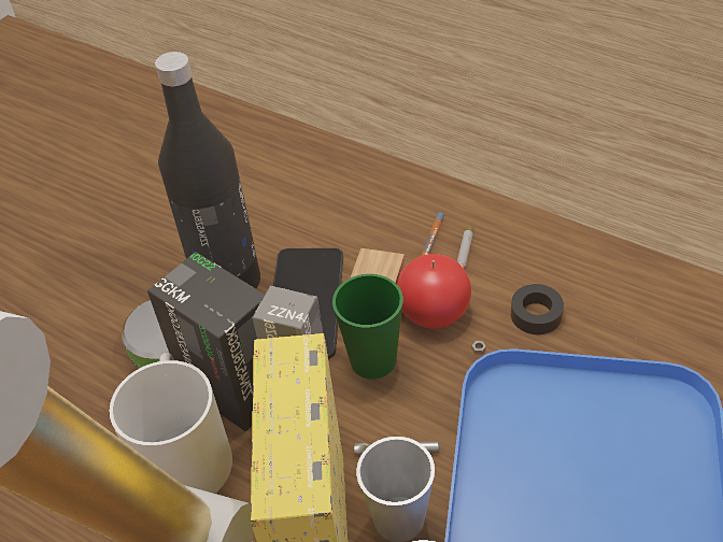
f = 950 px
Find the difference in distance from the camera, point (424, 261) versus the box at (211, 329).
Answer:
0.147 meters, approximately.
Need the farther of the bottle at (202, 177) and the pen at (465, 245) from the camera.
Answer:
The pen is farther.
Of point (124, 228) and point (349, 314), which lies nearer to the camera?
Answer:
The nearer one is point (349, 314).
